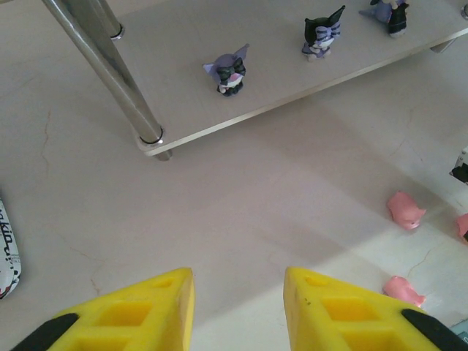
[request] If the dark figurine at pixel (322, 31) were exchanged with the pink pig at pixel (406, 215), would the dark figurine have to travel leftward in the camera's view?
[reply] No.
[request] Suppose this picture is shown in an ordinary, unmirrored preview. Does the pink pig appear on the right or left side of the dark figurine?
[reply] Right.
